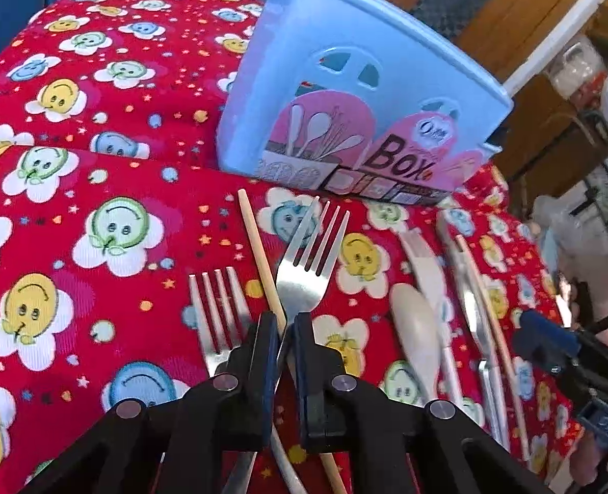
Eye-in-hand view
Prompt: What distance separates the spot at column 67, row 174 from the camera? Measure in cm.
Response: About 12cm.

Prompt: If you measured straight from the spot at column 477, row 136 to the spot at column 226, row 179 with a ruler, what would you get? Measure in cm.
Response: approx 16cm

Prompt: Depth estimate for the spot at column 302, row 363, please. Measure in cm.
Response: The depth is 9cm.

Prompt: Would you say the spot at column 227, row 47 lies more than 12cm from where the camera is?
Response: yes

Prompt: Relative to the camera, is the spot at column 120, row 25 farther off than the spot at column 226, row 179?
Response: yes

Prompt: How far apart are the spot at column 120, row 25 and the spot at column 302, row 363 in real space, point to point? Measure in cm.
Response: Estimated: 29cm.

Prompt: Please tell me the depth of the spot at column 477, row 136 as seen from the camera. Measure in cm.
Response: It's roughly 17cm from the lens.

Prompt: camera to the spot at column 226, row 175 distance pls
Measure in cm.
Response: 16cm, roughly.

